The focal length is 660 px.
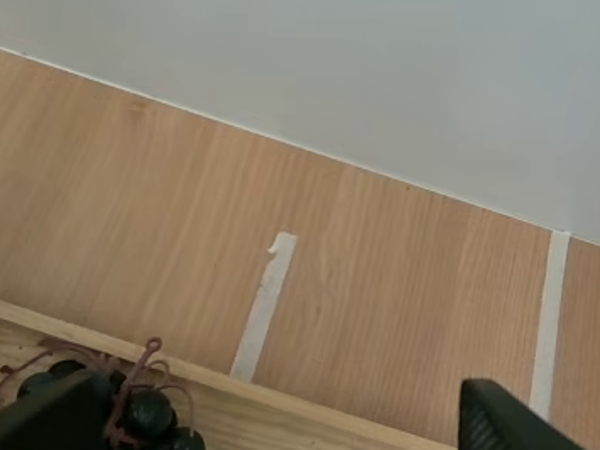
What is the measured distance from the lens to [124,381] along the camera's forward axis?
30.9cm

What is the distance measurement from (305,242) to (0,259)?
0.536ft

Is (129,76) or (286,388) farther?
(129,76)

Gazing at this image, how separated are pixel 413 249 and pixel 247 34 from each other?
155 millimetres

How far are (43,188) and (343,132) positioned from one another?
173 millimetres

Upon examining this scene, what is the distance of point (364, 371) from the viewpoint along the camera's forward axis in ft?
1.17

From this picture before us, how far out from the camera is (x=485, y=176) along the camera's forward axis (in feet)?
1.24

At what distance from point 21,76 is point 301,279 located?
0.688ft

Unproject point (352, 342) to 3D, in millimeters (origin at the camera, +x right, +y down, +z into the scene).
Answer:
(29, 65, 361)

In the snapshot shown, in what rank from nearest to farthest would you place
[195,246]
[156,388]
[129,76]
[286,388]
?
[156,388] < [286,388] < [195,246] < [129,76]

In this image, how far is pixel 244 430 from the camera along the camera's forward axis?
0.33 meters

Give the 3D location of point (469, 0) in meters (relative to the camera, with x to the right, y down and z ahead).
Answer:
(0.071, -0.094, 0.271)

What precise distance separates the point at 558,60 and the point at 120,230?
0.24 m

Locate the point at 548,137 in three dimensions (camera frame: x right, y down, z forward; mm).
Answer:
(129, -45, 331)

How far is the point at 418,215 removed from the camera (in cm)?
39.8

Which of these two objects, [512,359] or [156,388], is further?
[512,359]

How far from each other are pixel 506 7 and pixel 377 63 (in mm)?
73

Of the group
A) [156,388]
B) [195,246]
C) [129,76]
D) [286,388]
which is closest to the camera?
[156,388]

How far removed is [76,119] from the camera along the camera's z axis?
1.312 ft

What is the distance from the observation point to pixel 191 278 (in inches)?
14.45

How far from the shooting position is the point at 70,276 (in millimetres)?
360

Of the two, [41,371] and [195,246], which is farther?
[195,246]

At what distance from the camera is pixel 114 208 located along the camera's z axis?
0.38 m
